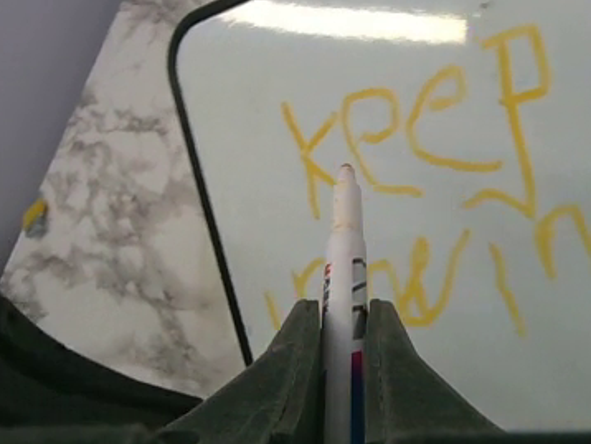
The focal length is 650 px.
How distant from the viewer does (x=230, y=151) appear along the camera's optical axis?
0.980 feet

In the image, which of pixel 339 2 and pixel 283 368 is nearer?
pixel 283 368

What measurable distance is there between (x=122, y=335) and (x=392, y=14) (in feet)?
1.360

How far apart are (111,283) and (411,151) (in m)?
0.420

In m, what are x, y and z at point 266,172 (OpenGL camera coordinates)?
(-0.012, 0.022, -0.290)

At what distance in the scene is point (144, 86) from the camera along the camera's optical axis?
658 millimetres

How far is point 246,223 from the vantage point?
0.302 m

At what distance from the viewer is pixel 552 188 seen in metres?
0.219

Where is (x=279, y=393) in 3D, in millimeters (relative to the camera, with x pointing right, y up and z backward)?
(-2, -24, -93)

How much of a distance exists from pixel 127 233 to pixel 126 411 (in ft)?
0.977

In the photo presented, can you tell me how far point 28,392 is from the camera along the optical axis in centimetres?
29.6

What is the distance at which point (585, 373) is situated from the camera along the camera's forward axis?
0.225m

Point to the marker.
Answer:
[342, 241]

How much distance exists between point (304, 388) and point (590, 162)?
15.8 cm

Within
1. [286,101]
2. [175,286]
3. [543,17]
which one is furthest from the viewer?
[175,286]

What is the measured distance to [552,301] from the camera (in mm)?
227

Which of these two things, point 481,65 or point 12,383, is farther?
point 12,383

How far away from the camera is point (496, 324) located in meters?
0.241
